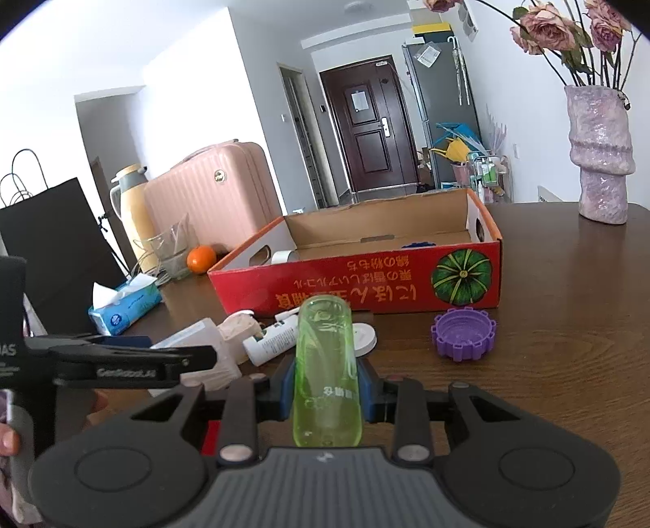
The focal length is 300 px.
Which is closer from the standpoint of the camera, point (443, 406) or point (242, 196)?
point (443, 406)

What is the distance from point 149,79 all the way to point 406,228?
381.4 centimetres

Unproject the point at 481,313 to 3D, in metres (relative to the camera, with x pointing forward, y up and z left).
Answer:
(0.231, -0.017, -0.131)

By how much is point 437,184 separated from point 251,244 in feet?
9.468

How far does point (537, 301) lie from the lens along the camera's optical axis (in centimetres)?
25.1

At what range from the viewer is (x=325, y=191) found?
4004mm

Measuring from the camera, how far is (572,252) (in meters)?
0.307

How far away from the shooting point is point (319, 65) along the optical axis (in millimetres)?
3764

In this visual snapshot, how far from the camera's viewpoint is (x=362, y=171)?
4577 millimetres

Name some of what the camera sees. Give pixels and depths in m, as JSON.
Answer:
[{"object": "green bottle", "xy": [327, 366], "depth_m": 0.122}, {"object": "purple cap", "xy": [465, 333], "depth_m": 0.223}, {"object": "red cardboard box", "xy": [366, 284], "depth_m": 0.294}]

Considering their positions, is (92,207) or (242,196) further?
(92,207)

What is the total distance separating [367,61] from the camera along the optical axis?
3.550 meters

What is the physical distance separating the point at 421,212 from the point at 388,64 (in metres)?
4.558

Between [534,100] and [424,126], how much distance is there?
176.8cm

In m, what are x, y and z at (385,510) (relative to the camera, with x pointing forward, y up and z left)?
(0.040, -0.036, -0.010)

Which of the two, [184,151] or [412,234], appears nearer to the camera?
[412,234]

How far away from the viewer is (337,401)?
0.112 m

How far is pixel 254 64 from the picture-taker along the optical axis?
2.349 metres
